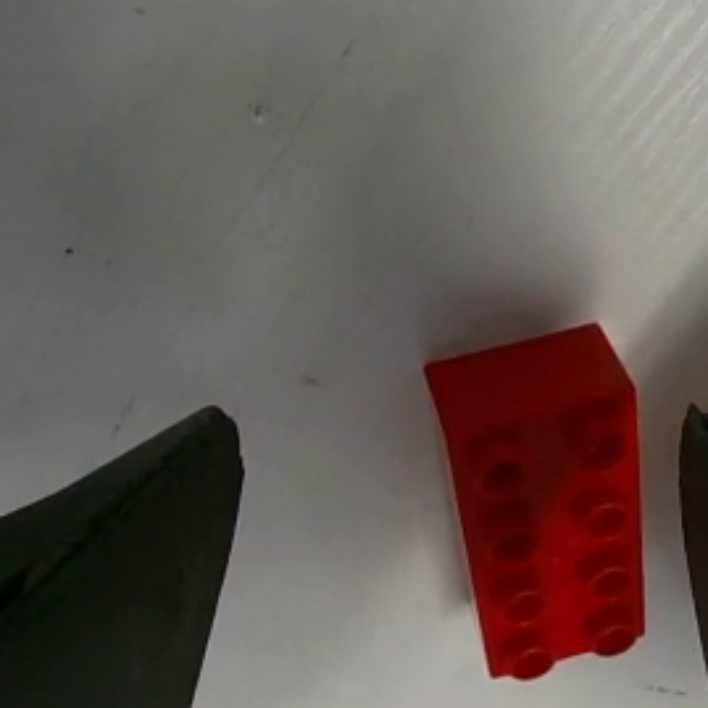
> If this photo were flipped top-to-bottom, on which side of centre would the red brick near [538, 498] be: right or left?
right
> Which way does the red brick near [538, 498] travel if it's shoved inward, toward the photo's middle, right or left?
left
